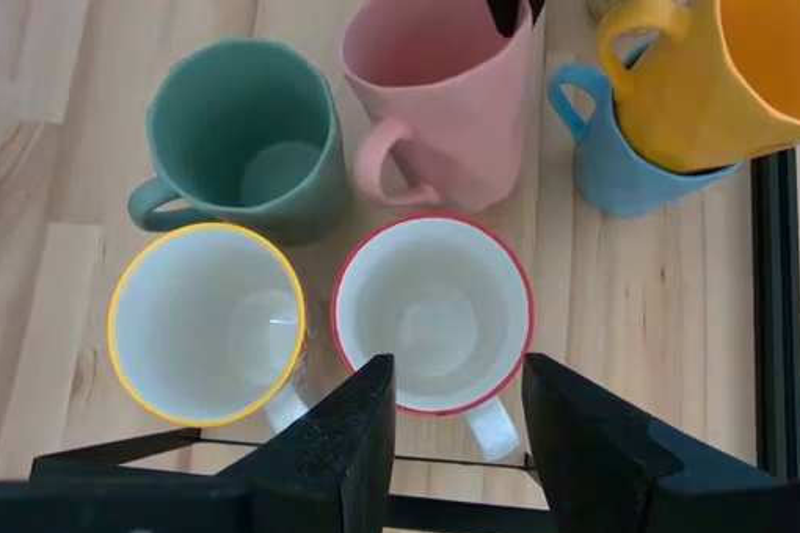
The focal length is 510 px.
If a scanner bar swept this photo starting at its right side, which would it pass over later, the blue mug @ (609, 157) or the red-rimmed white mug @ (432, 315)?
the red-rimmed white mug
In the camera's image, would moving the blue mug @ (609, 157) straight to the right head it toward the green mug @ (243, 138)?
no
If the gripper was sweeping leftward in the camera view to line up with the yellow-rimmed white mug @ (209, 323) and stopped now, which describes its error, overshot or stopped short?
stopped short
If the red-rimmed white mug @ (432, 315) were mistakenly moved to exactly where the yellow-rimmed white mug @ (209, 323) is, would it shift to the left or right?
left
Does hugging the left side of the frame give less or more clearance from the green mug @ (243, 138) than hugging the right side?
less
